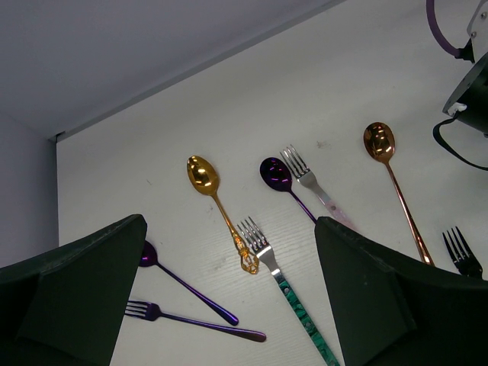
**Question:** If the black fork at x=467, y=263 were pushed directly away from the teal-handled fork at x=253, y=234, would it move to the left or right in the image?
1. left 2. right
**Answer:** 2. right

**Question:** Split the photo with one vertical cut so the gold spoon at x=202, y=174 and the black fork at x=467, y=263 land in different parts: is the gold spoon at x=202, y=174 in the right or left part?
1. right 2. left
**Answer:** 2. left

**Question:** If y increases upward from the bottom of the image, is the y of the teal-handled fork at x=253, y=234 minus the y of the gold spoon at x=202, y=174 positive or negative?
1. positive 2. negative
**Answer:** 2. negative

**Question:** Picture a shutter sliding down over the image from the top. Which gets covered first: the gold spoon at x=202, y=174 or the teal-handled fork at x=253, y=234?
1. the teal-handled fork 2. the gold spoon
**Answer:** 2. the gold spoon

